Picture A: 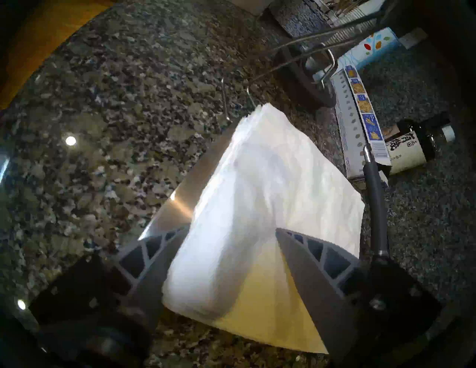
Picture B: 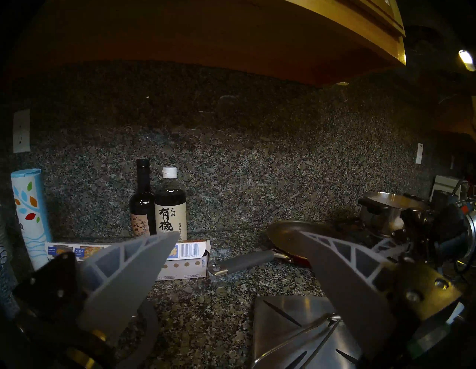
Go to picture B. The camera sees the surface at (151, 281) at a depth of 8.2 cm.
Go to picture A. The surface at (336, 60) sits 25.8 cm from the camera.
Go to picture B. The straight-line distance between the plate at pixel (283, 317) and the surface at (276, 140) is 43.9 cm.
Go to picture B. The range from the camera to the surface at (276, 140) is 53.3 cm.
